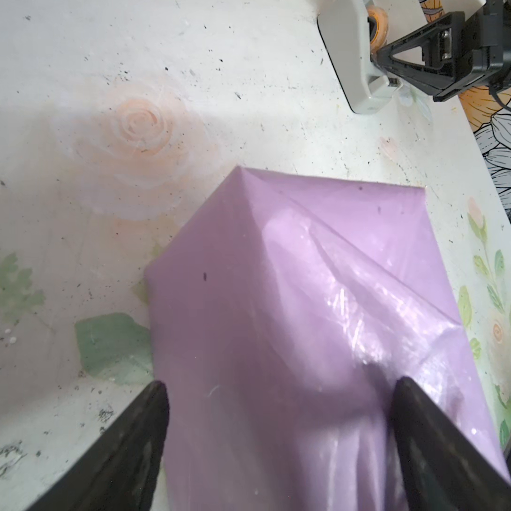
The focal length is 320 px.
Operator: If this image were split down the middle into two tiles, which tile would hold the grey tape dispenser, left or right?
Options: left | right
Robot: right
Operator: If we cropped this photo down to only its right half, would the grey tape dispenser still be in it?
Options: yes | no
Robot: yes
